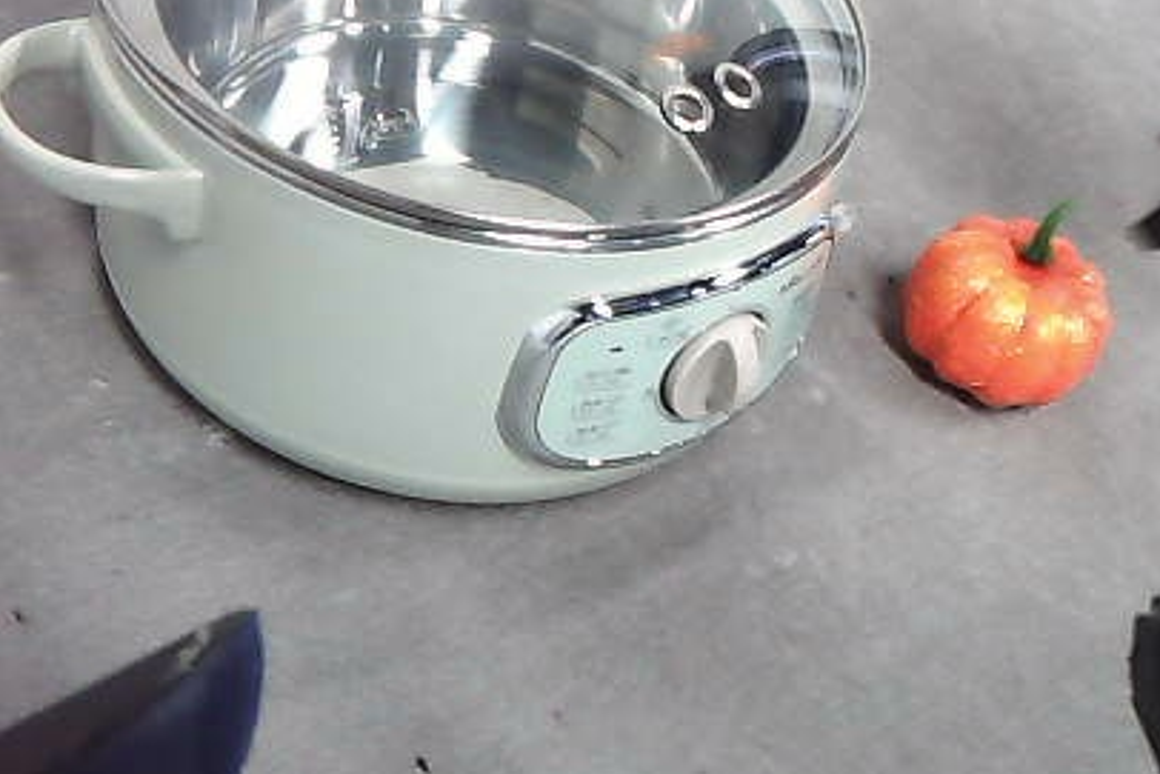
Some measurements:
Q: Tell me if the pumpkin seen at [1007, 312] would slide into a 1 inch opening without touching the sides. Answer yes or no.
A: No.
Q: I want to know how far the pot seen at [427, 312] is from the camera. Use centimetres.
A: ~34.8 centimetres.
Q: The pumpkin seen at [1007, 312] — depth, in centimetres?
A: ~50.2 centimetres.
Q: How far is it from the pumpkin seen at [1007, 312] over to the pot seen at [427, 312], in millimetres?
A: ~246 millimetres.
